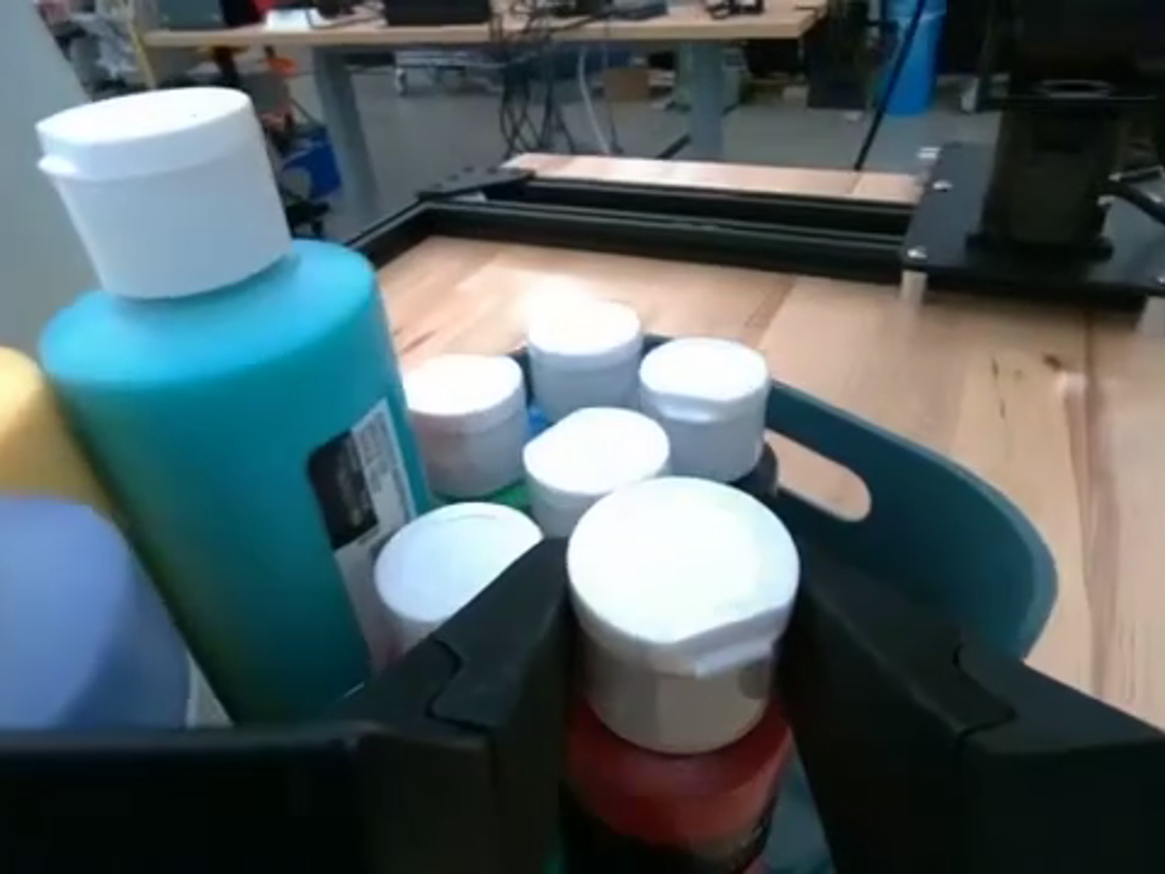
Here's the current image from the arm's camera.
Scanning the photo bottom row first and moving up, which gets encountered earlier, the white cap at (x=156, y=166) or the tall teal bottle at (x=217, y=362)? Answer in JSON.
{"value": "the tall teal bottle"}

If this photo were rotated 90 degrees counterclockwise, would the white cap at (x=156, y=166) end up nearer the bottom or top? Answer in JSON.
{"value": "bottom"}

